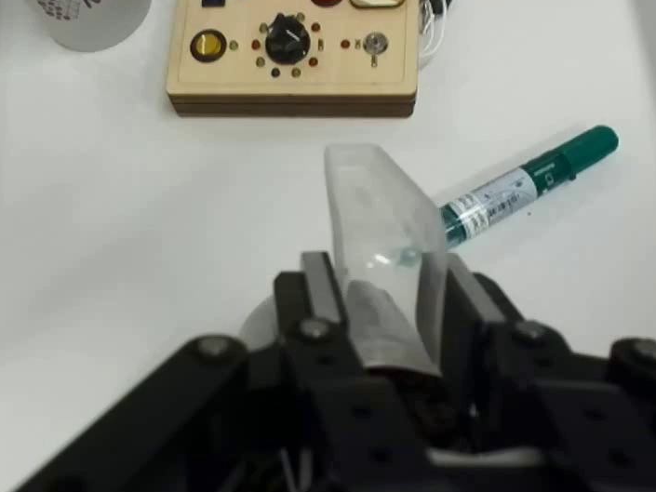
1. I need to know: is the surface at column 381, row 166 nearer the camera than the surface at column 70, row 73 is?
yes
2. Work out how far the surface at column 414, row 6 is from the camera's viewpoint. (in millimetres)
422 mm
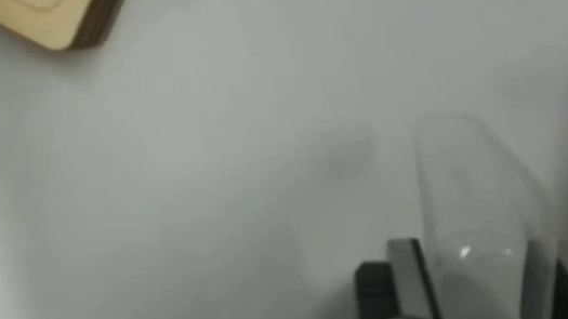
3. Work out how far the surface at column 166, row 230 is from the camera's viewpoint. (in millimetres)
234 mm
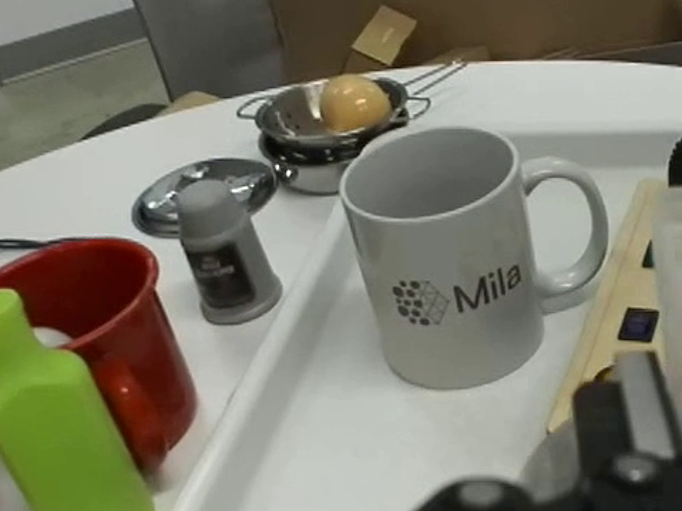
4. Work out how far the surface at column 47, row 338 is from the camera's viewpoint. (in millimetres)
499 mm
